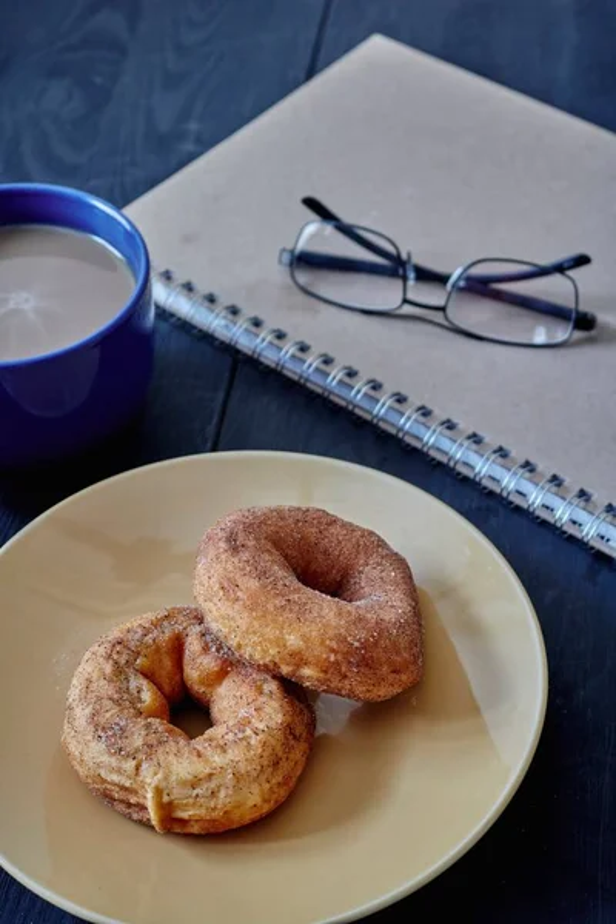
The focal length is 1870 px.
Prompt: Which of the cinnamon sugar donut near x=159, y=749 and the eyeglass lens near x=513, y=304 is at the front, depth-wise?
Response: The cinnamon sugar donut

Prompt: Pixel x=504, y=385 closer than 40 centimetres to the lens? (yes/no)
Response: No

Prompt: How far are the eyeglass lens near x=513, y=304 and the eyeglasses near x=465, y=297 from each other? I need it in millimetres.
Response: Around 20 millimetres

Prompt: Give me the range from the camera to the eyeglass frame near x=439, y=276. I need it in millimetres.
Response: Around 783 millimetres

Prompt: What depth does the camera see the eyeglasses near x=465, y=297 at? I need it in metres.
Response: Around 0.776 metres

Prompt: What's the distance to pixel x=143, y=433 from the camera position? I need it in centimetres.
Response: Around 72.4 centimetres

